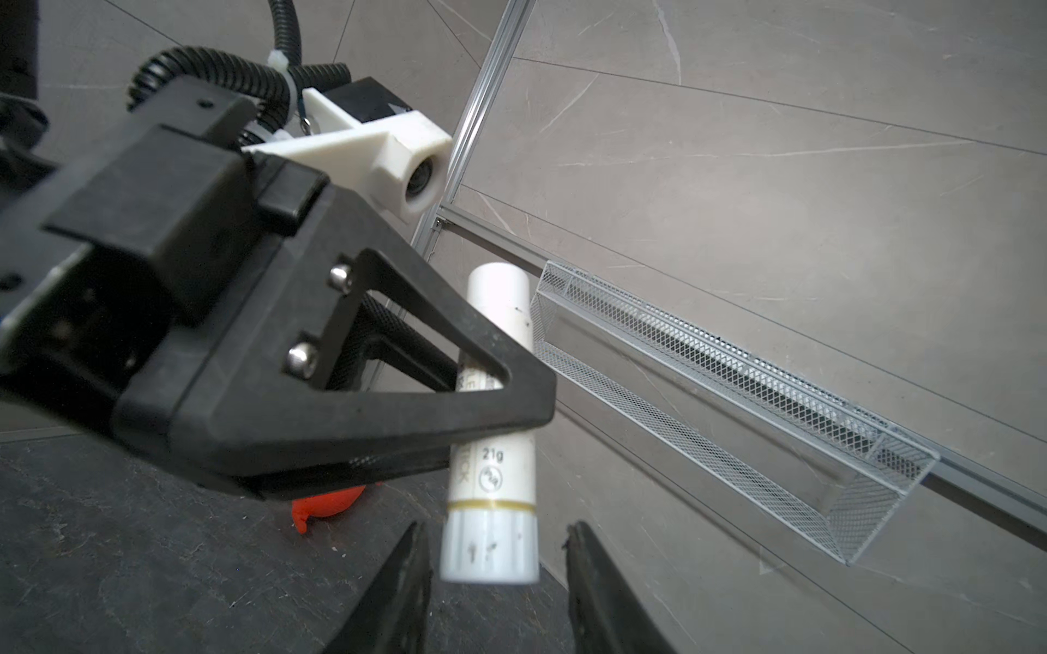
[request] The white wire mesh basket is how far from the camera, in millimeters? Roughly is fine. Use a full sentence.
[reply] The distance from the camera to the white wire mesh basket is 390 mm.
